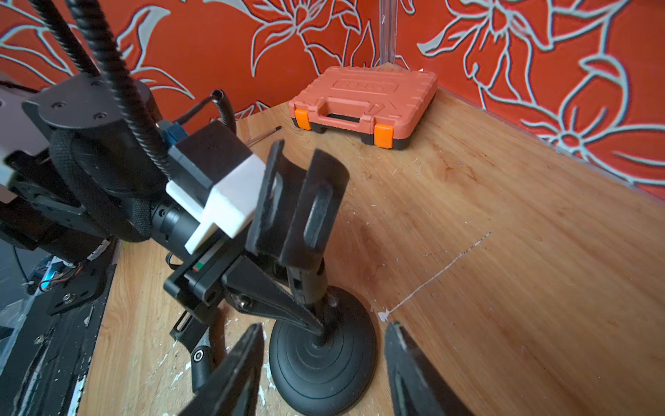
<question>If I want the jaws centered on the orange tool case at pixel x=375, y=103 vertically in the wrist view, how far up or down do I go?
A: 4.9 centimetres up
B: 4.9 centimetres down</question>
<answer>A</answer>
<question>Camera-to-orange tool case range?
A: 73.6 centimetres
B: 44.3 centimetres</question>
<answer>B</answer>
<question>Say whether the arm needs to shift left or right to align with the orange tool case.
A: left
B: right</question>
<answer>B</answer>
